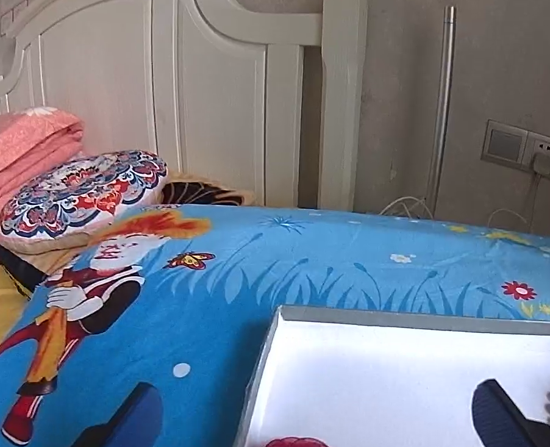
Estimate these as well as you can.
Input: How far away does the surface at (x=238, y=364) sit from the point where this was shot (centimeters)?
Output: 25 cm
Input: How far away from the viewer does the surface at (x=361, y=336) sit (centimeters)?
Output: 25 cm
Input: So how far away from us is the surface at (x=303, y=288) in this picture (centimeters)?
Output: 33 cm
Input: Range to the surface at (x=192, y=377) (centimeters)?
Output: 24 cm
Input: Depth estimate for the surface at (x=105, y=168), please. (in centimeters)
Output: 72 cm
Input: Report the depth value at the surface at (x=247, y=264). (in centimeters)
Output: 36 cm
